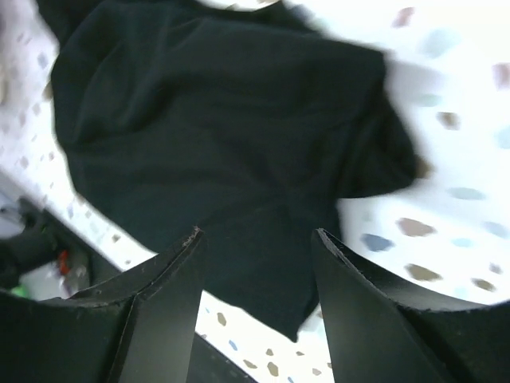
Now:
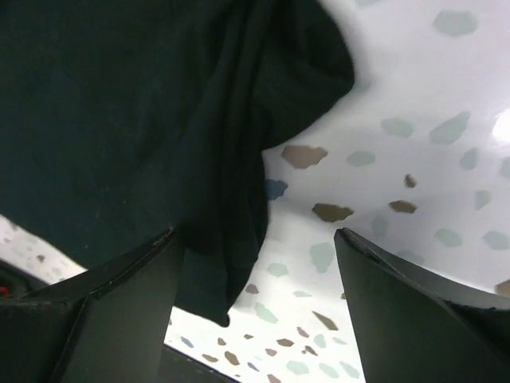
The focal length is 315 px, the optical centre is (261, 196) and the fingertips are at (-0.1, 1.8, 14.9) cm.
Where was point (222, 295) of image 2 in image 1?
[303, 314]
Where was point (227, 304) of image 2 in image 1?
[302, 322]
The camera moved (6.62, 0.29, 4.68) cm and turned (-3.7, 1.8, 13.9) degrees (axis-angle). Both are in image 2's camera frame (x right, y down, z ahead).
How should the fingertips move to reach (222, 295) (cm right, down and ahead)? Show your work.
Same point in image 1: (303, 314)
Lens distortion: small
Without the rotation = (303, 314) rotated by (3.7, -1.8, -13.9) degrees = (316, 279)
Parallax in x = 316 − 222 = 94 px
Pixels from centre = 316 − 261 = 55 px
Depth = (focal length × move right − pixels from centre × move ahead) ÷ parallax = (315 × 6.62 − 55 × 4.68) ÷ 94 = (2085.3 − 257.4) ÷ 94 = 1827.9 ÷ 94 = 19.4 cm
Right of the camera = (x − centre x) × depth ÷ focal length = (222 − 261) × 19.4 ÷ 315 = -2.4 cm
Down from the camera = (y − centre y) × depth ÷ focal length = (295 − 196) × 19.4 ÷ 315 = 6.1 cm
Offset = (right, down, depth) − fingertips = (-2.4, 6.1, 19.4) − (-0.1, 1.8, 14.9) = (-2.3, 4.3, 4.5) cm
Would closing now pinch that exact spot? no
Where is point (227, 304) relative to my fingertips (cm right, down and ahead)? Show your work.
Same point in image 1: (302, 322)
Lens distortion: small
Without the rotation = (302, 322) rotated by (3.7, -1.8, -13.9) degrees = (317, 287)
Parallax in x = 317 − 227 = 90 px
Pixels from centre = 317 − 261 = 56 px
Depth = (focal length × move right − pixels from centre × move ahead) ÷ parallax = (315 × 6.62 − 56 × 4.68) ÷ 90 = (2085.3 − 262.08) ÷ 90 = 1823.22 ÷ 90 = 20.3 cm
Right of the camera = (x − centre x) × depth ÷ focal length = (227 − 261) × 20.3 ÷ 315 = -2.2 cm
Down from the camera = (y − centre y) × depth ÷ focal length = (304 − 196) × 20.3 ÷ 315 = 7.0 cm
Offset = (right, down, depth) − fingertips = (-2.2, 7.0, 20.3) − (-0.1, 1.8, 14.9) = (-2.1, 5.2, 5.4) cm
Would closing now pinch that exact spot? no
